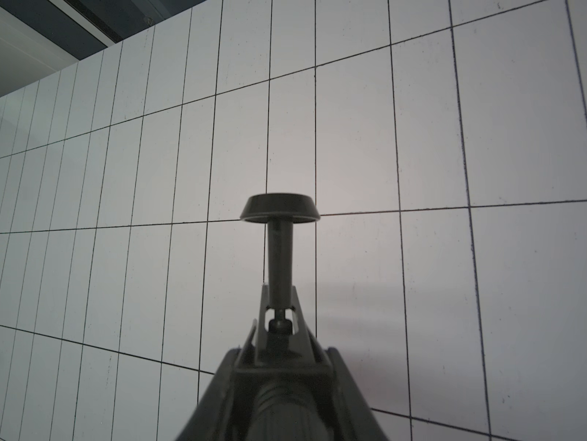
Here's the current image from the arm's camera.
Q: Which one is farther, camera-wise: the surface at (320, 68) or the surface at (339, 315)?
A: the surface at (320, 68)
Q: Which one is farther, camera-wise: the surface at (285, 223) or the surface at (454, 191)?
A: the surface at (454, 191)
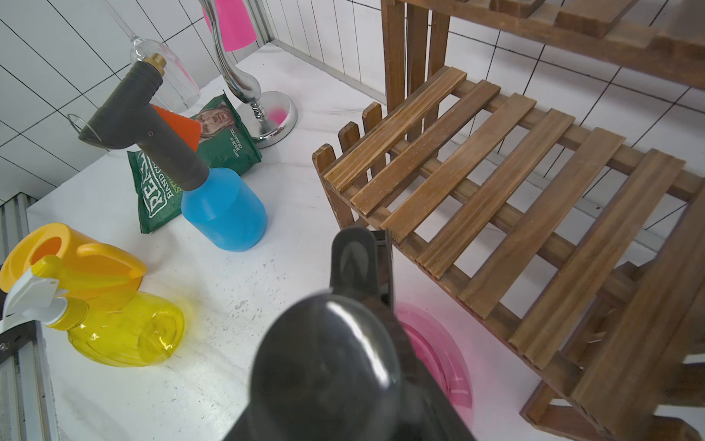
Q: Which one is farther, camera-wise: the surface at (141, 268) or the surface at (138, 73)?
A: the surface at (141, 268)
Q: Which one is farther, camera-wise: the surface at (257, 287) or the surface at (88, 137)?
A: the surface at (257, 287)
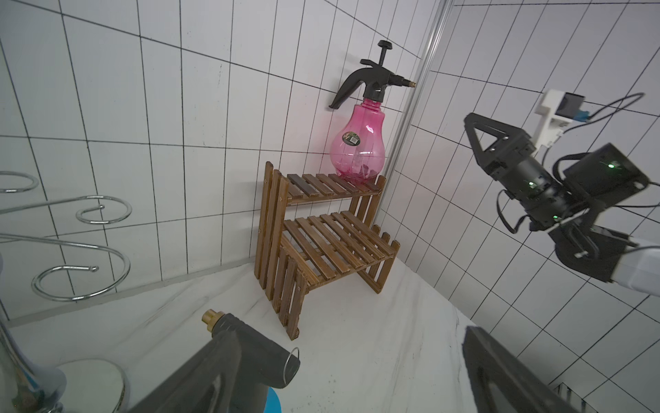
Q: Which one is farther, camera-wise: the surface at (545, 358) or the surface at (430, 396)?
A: the surface at (545, 358)
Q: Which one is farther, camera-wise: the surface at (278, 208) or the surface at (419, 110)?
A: the surface at (419, 110)
